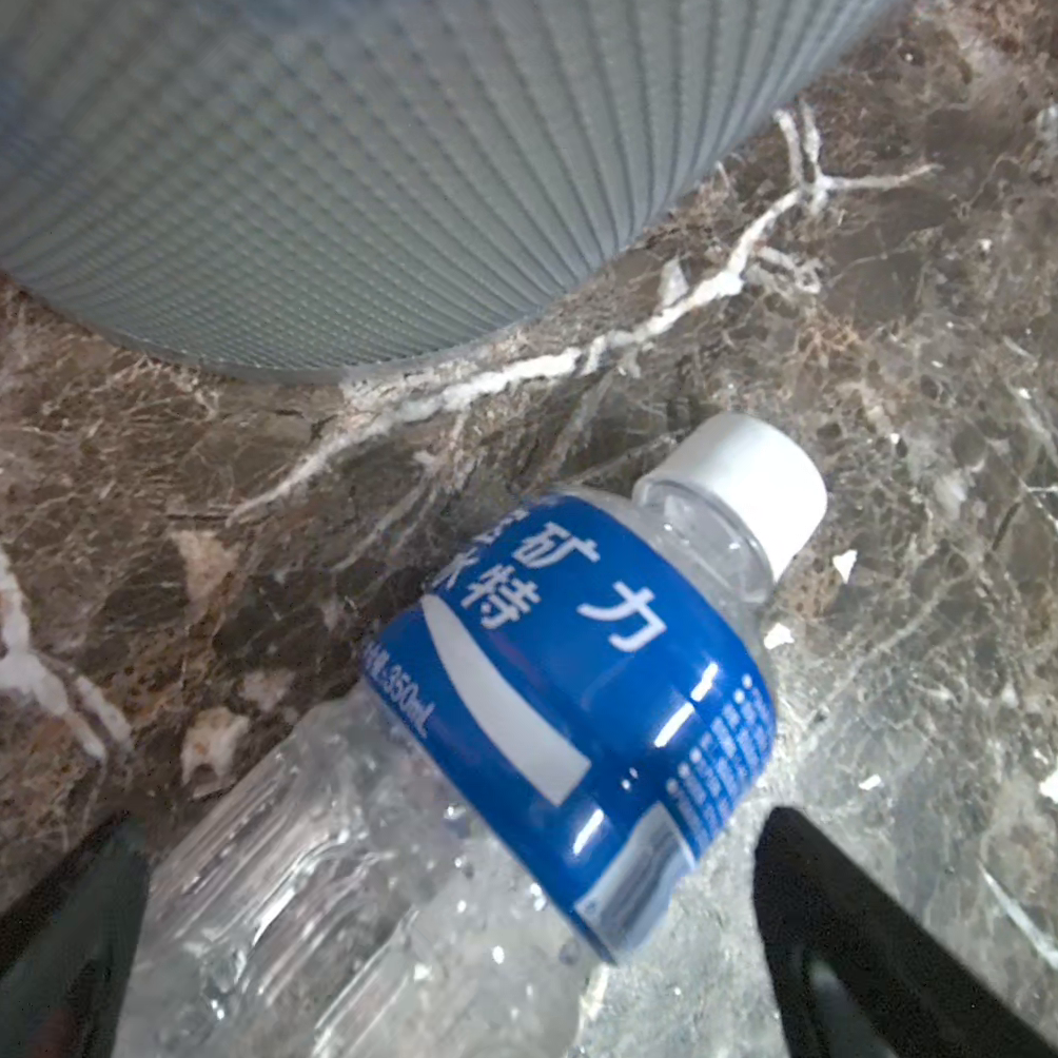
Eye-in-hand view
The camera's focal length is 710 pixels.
**Would the blue label at pixel <567, 677> be too wide to fit between fingers spread 0.08m apart?**
nope

**Keeping the blue label at pixel <567, 677> where it is, which way must the white cap at pixel <736, 461> be moved to reach it, right or left?**
left

**Using the white cap at pixel <736, 461> as the anchor, which vertical direction in the image is the blue-labelled bottle at pixel <582, 808>? Answer up or down.**
down

